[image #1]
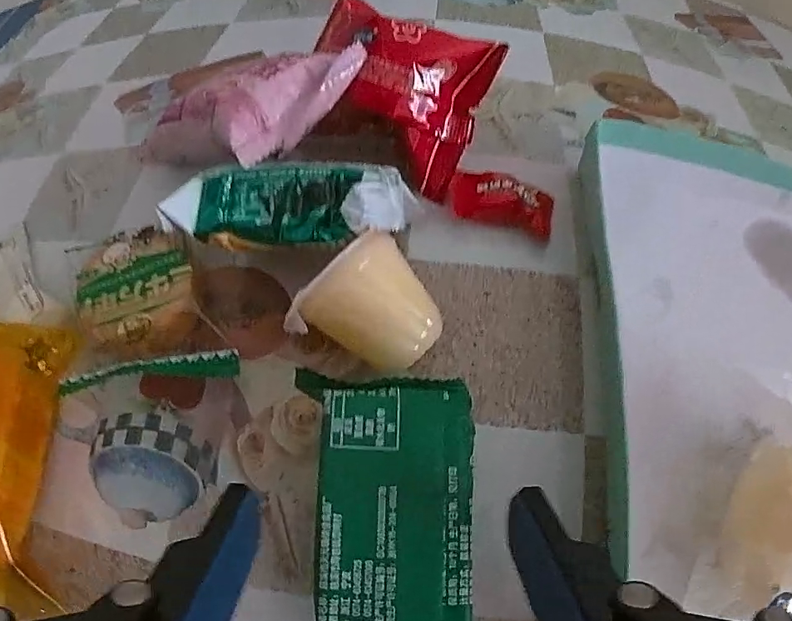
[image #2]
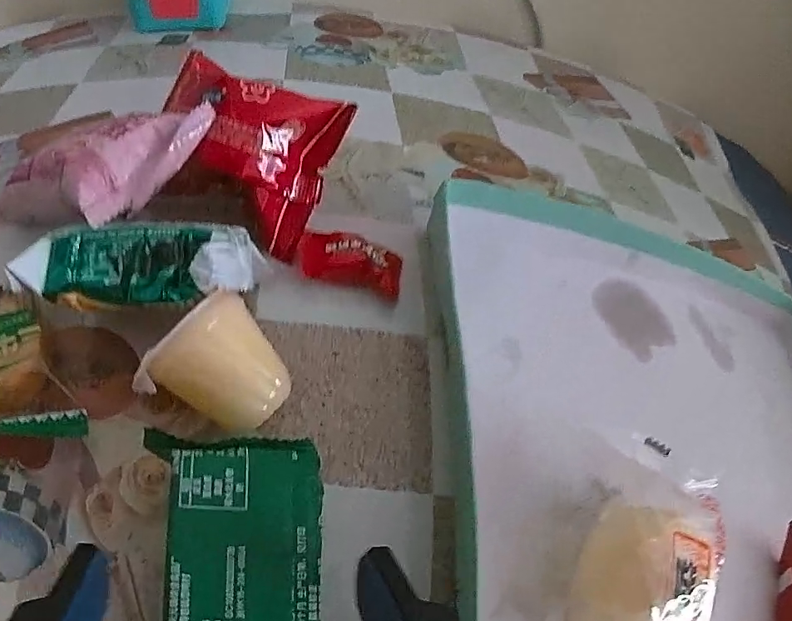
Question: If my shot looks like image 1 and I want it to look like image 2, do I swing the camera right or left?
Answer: right

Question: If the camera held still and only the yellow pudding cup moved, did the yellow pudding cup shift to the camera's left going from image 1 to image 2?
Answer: yes

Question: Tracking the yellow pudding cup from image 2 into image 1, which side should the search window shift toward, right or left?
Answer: right

